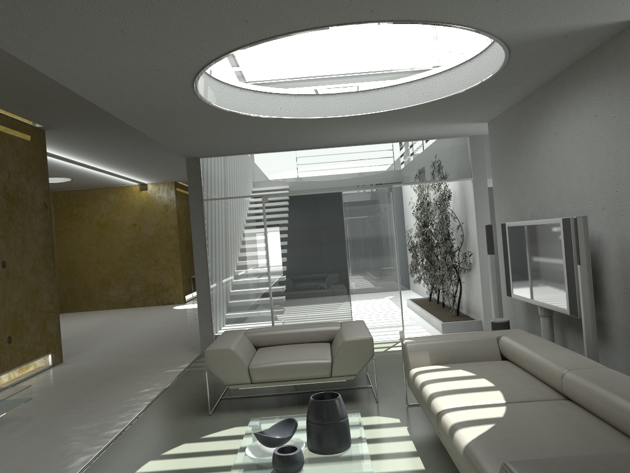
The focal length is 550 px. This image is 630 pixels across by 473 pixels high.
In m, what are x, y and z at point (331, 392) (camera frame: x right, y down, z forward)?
(0.10, 0.96, 3.37)

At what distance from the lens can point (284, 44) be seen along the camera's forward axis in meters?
4.21

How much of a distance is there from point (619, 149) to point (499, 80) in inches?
50.9

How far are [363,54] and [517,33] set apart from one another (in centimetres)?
137

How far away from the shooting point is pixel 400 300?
7413 millimetres

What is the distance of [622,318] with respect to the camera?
3.97 meters

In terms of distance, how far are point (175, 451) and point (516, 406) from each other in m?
2.41

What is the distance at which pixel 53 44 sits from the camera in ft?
10.4

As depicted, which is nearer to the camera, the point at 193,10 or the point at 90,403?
the point at 193,10

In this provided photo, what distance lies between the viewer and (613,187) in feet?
13.0

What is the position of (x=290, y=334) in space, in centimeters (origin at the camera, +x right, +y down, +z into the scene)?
(-25, 98, 546)

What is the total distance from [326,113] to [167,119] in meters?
1.60

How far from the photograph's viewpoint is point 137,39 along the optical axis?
10.4 feet

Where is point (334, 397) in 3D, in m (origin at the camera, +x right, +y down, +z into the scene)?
(0.12, 0.99, 3.37)

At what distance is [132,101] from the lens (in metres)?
4.47

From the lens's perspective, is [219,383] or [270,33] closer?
[270,33]

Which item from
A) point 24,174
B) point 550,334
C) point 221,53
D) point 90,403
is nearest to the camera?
point 221,53

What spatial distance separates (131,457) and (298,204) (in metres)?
4.21

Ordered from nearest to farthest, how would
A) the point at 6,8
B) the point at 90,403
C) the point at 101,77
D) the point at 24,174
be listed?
the point at 6,8
the point at 101,77
the point at 90,403
the point at 24,174

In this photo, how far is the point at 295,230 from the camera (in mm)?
7448

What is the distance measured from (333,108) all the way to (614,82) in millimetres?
2626

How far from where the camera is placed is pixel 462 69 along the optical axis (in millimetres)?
4945

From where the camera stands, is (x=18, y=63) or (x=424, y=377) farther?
(x=18, y=63)
